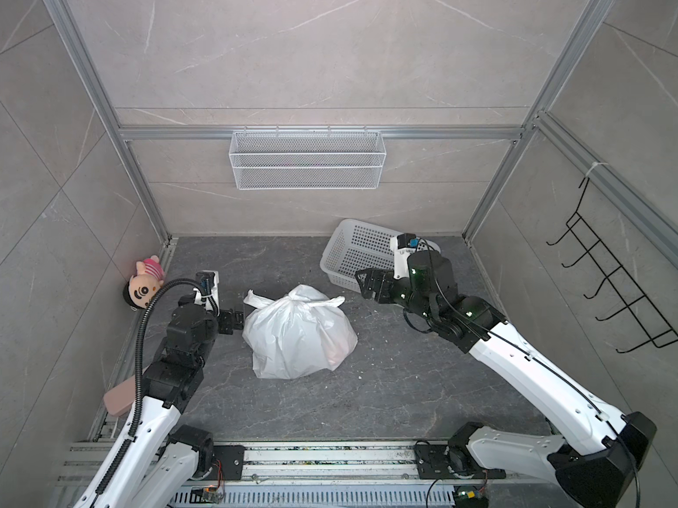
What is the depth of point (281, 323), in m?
0.751
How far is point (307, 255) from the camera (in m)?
1.174
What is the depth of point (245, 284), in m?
1.099
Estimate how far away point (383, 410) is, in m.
0.832
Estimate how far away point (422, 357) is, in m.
0.927
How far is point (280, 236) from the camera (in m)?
1.232
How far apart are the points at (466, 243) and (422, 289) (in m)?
0.841
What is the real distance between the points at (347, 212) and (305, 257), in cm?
23.1
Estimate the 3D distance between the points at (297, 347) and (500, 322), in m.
0.436
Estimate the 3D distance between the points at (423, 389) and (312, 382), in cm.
30.3
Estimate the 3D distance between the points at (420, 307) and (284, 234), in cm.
76.7
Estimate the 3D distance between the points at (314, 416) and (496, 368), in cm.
48.9
